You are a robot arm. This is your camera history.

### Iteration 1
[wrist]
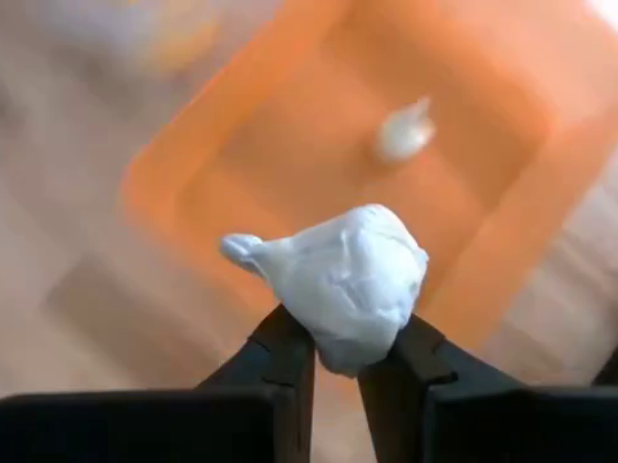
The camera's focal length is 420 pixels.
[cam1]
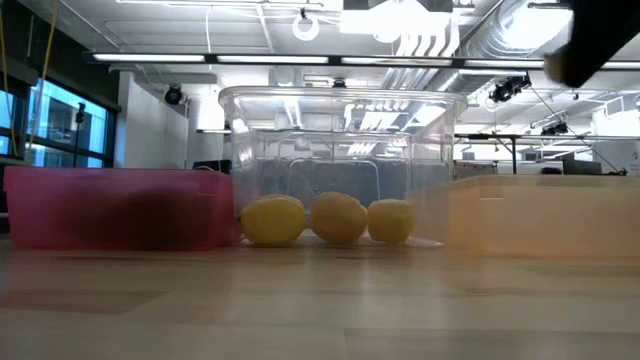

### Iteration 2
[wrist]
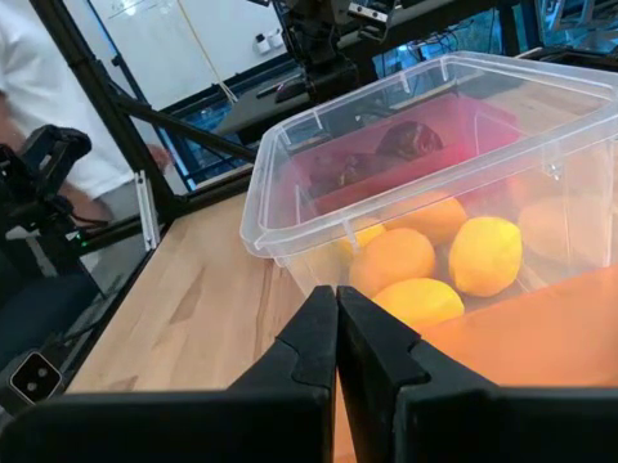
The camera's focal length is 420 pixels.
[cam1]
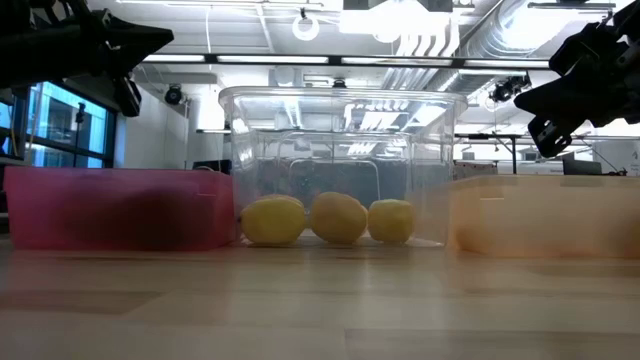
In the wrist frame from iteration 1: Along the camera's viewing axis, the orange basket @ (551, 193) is 299 mm out.
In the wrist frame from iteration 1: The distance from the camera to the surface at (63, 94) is 255 mm.
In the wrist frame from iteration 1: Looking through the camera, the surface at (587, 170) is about 307 mm away.
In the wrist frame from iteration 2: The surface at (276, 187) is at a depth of 273 mm.
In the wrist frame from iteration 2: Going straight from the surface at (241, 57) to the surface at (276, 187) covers 3188 mm.
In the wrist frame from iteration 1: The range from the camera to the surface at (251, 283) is 262 mm.
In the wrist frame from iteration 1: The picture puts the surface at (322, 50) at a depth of 284 mm.
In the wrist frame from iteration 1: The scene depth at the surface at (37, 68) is 254 mm.
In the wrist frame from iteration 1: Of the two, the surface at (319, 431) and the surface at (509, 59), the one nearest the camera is the surface at (319, 431).
